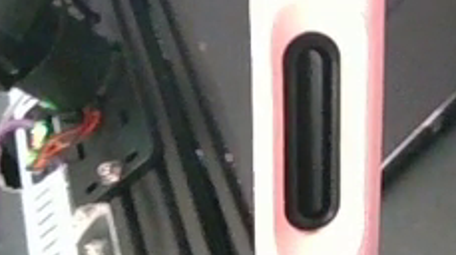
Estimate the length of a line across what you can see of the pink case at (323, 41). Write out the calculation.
Real span ≈ 1.1 cm
Opposite edges: (251, 41), (383, 41)
Apparent span = 383 - 251 = 132 px
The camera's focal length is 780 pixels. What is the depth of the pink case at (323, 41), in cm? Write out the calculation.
Depth = focal length · real span / apparent span = 780 · 1.1 / 132 = 6.5 cm
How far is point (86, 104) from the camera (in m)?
0.54
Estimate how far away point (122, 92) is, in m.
0.54
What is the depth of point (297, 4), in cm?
6.4
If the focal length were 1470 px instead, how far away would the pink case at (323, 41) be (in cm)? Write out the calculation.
Depth = focal length · real span / apparent span = 1470 · 1.1 / 132 = 12.3 cm
